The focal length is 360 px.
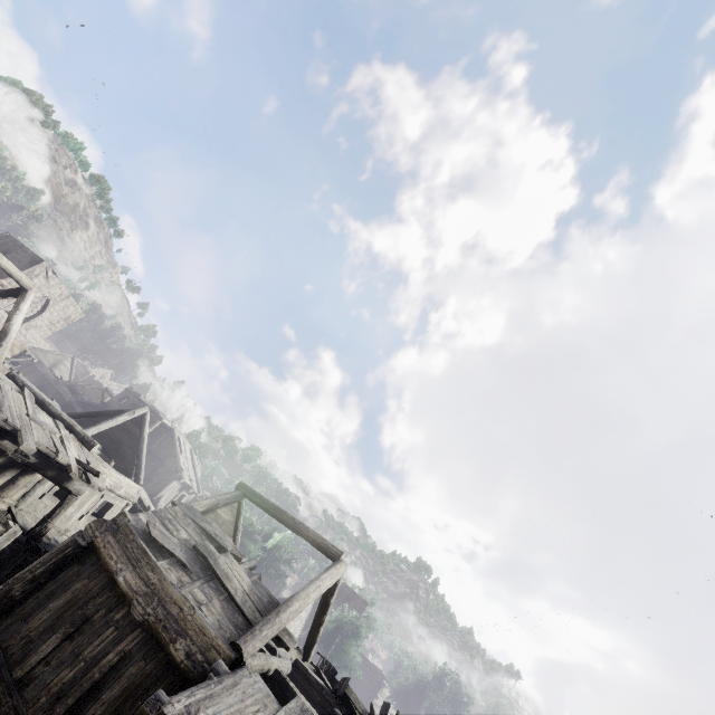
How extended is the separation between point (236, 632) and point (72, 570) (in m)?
4.20

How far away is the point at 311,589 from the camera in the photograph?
9891 millimetres

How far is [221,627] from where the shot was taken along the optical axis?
25.4 ft

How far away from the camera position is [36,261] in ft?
90.5

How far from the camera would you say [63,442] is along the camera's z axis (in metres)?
13.5

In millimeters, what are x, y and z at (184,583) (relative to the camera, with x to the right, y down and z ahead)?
(-4051, 5310, 8391)

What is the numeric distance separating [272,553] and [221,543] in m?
38.0

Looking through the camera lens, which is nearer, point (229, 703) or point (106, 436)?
point (229, 703)

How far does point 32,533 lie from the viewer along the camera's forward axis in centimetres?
1316

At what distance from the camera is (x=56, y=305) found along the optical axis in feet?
98.4

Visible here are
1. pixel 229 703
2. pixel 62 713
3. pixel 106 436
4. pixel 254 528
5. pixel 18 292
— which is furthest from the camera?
pixel 254 528

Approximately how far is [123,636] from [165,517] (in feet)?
9.94

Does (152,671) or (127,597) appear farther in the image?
(127,597)

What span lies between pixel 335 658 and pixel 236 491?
33249 millimetres

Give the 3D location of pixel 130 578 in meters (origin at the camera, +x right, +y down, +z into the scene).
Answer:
(-5.15, 5.00, 8.09)

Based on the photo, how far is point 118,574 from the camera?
8.14 meters

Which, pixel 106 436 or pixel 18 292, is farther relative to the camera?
pixel 106 436

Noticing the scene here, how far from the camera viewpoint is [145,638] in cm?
745

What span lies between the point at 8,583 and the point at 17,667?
1.72 meters

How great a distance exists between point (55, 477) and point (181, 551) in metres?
7.71

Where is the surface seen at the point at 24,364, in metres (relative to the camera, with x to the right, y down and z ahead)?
(-39.24, 0.85, 42.06)

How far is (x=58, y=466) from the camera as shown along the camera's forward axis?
13.2m

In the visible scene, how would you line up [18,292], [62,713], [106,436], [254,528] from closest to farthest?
[62,713] < [18,292] < [106,436] < [254,528]
